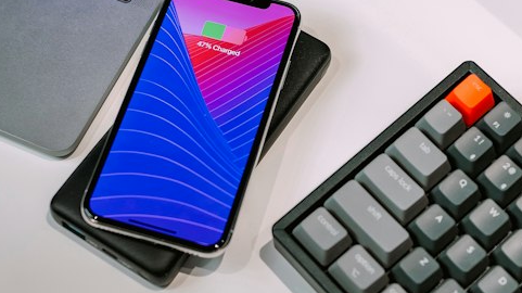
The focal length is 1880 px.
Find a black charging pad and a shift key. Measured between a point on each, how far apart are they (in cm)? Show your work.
Black charging pad: pixel (162, 255), depth ~ 87.0 cm
Shift key: pixel (369, 224), depth ~ 86.7 cm
Offset across the image ~ 9.7 cm
Depth offset = 87.0 - 86.7 = 0.3 cm
Total distance = sqrt(offset across the image**2 + depth offset**2) = sqrt(9.7**2 + 0.3**2) = 9.7 cm
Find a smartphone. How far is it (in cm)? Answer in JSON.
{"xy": [193, 119], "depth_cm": 89.9}
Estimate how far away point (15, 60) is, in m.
0.93
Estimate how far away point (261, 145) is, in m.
0.89
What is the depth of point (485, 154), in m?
0.88
